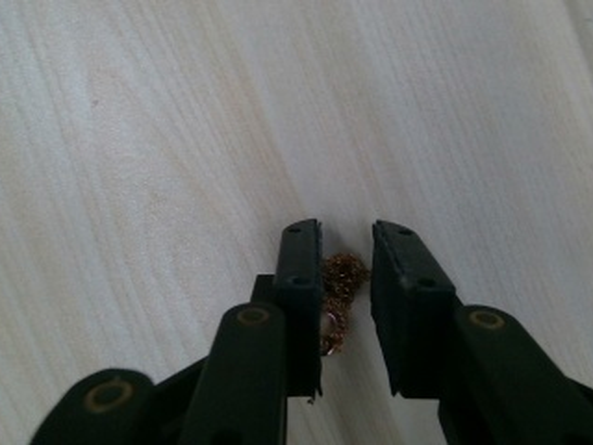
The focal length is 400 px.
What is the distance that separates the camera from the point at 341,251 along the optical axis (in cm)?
11.4

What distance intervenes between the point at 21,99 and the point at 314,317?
0.100 metres

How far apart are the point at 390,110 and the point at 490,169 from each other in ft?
0.108

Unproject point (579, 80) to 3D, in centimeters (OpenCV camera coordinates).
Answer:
(7.9, -4.0, 11.0)

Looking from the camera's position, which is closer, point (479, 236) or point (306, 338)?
point (306, 338)

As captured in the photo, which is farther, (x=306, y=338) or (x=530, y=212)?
(x=530, y=212)

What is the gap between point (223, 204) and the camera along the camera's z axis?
112mm

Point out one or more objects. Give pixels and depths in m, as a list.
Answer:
- wooden table [99,139]: 0.111 m

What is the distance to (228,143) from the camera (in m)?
0.111

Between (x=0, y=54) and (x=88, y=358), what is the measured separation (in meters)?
0.086

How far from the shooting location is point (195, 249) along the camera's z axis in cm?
11.3

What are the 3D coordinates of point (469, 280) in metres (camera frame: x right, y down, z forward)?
(0.050, 0.017, 0.114)

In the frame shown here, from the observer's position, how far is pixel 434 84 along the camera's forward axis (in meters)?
0.110

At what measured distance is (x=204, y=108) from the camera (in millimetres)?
110

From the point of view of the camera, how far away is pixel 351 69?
11.0 centimetres

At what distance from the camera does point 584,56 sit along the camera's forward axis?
110mm

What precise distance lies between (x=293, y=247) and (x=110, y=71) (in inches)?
2.86
